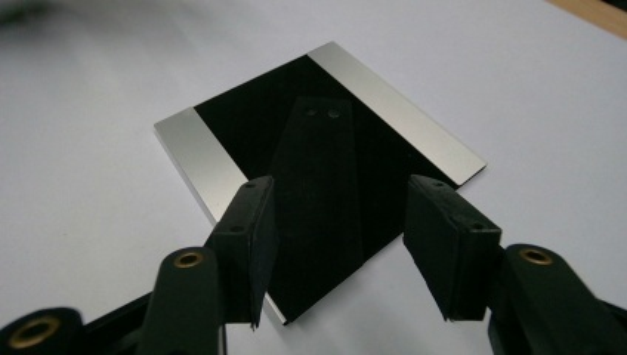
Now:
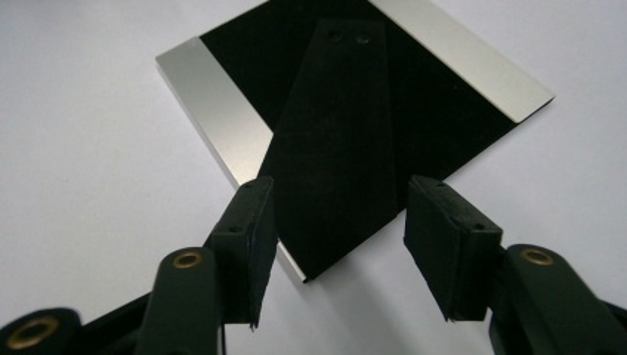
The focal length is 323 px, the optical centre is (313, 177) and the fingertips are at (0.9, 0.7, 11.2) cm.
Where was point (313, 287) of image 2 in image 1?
[293, 329]
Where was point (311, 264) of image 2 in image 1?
[291, 307]
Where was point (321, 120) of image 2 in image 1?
[299, 182]
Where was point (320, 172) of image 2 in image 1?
[297, 227]
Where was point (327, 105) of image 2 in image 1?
[304, 169]
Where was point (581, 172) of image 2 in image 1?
[511, 226]
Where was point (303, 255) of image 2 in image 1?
[284, 300]
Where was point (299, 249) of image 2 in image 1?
[280, 295]
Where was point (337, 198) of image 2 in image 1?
[312, 250]
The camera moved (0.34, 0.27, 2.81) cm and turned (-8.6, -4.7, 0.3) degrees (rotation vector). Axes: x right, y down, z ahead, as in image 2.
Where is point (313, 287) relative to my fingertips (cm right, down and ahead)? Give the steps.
Match in image 1: (293, 329)
Lens distortion: small
Without the rotation = (293, 329) rotated by (8.6, 4.7, -0.3) degrees = (321, 273)
Shift in y = 273 - 287 = -14 px
Pixels from centre = 273 - 177 = 96 px
Depth = (focal length * move down - pixels from centre * move ahead) / shift = (323 * 0.27 - 96 * 2.81) / (-14) = (87.21 - 269.76) / (-14) = -182.55 / (-14) = 13.0 cm
Right of the camera = (x - centre x) * depth / focal length = (313 - 313) * 13.0 / 323 = 0.0 cm
Down from the camera = (y - centre y) * depth / focal length = (287 - 177) * 13.0 / 323 = 4.4 cm
From the fingertips = (right, down, depth) - fingertips = (0.0, 4.4, 13.0) - (0.9, 0.7, 11.2) = (-0.9, 3.7, 1.8) cm
If I closed now, would that point be between the fingertips? no
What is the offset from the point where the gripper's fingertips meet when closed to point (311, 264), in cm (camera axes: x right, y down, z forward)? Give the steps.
Match in image 1: (291, 307)
Lens distortion: small, but the shift is too small to rely on once the turn is undone
Depth by eye: about 13.7 cm
Right of the camera = (x - centre x) * depth / focal length = (311 - 313) * 13.7 / 323 = -0.1 cm
Down from the camera = (y - centre y) * depth / focal length = (264 - 177) * 13.7 / 323 = 3.7 cm
From the fingertips = (right, down, depth) - fingertips = (-0.1, 3.7, 13.7) - (0.9, 0.7, 11.2) = (-1.0, 3.0, 2.5) cm
If I closed now, would that point be between the fingertips? no
